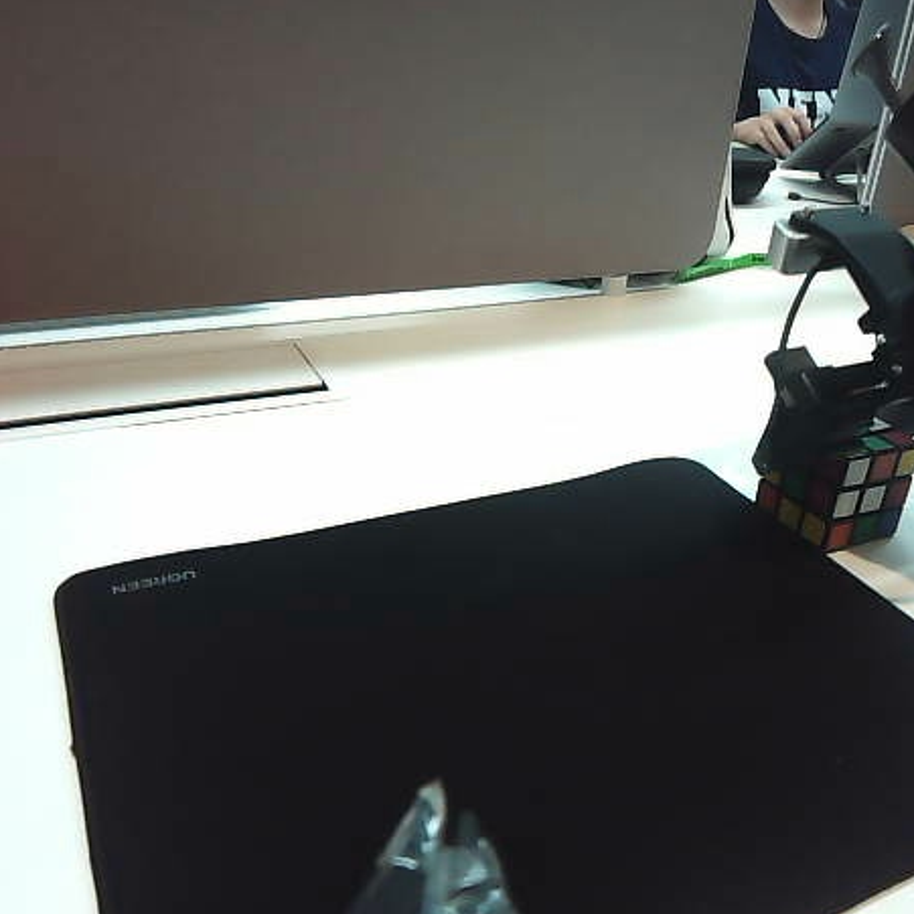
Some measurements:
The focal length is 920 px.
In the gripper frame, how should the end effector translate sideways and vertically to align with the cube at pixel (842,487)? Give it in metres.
right: 0.167 m / down: 0.154 m
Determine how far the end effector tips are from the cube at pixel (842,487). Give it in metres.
around 0.419 m
